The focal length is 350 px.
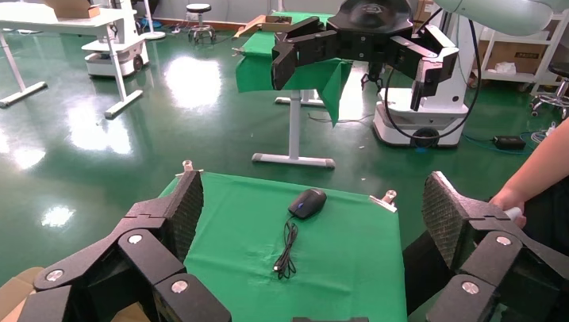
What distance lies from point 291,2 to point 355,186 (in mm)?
3923

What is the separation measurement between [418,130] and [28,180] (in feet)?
8.96

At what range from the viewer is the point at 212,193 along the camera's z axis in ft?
2.89

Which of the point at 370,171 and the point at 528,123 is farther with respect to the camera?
the point at 528,123

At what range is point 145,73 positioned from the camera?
13.196 ft

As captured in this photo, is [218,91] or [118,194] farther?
[218,91]

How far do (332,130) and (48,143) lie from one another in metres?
2.22

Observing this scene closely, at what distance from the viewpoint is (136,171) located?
7.817 feet

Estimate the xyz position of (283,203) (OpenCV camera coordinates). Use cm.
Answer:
(-0.2, 10.6, 86.5)

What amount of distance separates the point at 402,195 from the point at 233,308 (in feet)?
5.75

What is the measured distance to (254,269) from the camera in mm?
690

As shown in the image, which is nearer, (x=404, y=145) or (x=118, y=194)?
(x=118, y=194)

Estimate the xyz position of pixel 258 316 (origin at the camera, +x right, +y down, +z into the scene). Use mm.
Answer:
(-46, 273, 602)

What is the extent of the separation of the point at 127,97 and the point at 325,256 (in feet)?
10.24

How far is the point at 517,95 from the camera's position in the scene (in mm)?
3665

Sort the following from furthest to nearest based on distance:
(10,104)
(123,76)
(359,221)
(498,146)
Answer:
(123,76) > (10,104) > (498,146) > (359,221)

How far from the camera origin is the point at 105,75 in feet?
12.85

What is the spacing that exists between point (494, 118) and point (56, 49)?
542.2 centimetres

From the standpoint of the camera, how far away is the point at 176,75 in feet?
13.07

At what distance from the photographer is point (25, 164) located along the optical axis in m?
2.41

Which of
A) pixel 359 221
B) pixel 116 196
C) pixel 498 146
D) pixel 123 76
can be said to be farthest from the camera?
pixel 123 76

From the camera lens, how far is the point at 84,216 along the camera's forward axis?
2.00 m

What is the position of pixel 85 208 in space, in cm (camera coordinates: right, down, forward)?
(-117.8, 28.5, 205.4)
